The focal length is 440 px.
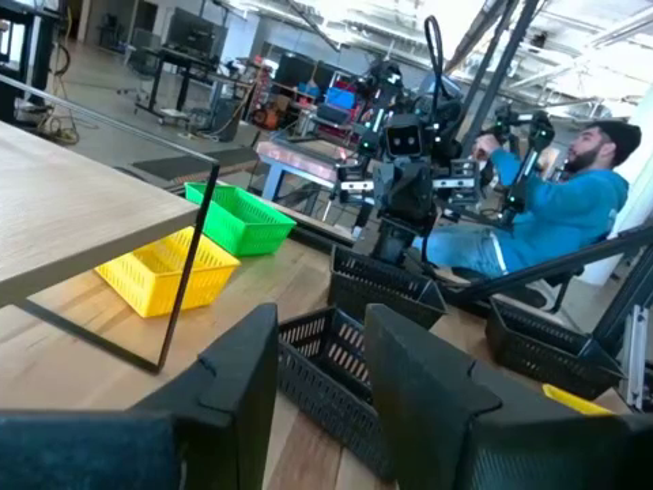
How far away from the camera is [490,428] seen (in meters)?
0.06

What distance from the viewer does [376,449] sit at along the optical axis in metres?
0.33

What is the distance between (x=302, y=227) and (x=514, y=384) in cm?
79.3

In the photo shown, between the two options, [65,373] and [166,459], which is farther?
[65,373]

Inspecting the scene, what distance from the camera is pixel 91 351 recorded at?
0.35 m

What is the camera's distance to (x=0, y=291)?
0.15m

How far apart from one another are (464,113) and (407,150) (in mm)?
101

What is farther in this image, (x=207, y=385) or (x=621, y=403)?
(x=621, y=403)

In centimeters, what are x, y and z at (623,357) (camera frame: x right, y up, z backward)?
(44.2, -16.8, -69.1)

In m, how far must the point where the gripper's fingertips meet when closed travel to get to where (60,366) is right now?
0.30

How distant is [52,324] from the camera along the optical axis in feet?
1.18

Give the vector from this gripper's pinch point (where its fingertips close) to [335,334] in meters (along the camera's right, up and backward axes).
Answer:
(0.008, -0.072, -0.348)

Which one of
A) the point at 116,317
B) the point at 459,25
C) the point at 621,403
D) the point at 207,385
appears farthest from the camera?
the point at 459,25

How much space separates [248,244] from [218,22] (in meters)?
3.40

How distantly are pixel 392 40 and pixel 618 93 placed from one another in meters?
1.76

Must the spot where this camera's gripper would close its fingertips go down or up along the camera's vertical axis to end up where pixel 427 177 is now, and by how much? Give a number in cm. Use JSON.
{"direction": "up", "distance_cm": 10.8}

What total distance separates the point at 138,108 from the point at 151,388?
331.6 cm

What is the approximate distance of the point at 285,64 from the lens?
3483mm

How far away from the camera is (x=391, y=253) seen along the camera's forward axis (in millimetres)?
720

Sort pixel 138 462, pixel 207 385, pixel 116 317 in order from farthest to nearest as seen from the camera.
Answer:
pixel 116 317
pixel 207 385
pixel 138 462

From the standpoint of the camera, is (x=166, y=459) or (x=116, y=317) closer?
(x=166, y=459)

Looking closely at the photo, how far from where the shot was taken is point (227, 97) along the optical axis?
3.51 meters

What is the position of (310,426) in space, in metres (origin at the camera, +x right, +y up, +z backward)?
(-0.014, -0.150, -0.363)

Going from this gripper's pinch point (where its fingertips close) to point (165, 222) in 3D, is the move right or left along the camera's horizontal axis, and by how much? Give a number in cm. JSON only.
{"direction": "left", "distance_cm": 9.7}

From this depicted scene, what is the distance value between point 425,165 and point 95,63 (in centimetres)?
363.9

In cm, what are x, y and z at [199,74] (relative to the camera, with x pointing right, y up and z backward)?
(-102.3, 136.9, -345.7)

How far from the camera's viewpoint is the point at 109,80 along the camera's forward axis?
328.2 centimetres
